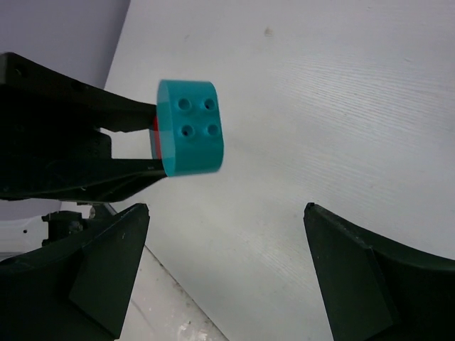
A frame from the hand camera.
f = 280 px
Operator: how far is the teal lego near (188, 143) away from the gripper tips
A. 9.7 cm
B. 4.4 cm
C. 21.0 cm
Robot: B. 4.4 cm
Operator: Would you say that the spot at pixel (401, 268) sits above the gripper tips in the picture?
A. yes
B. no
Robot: B. no
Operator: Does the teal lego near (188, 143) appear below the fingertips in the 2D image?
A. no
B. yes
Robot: A. no
